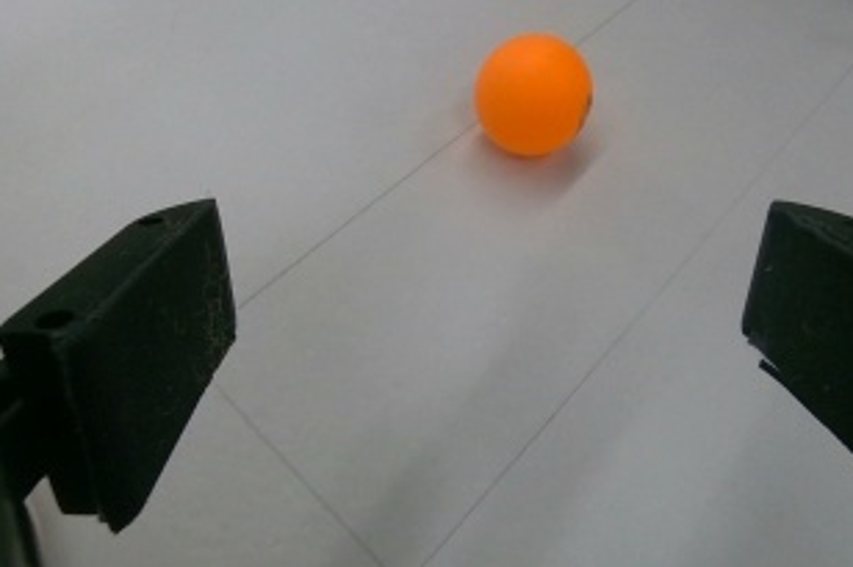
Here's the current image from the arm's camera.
The orange ball appears at a camera distance of 18.9 centimetres.
The breadth of the orange ball is about 3.7 centimetres.
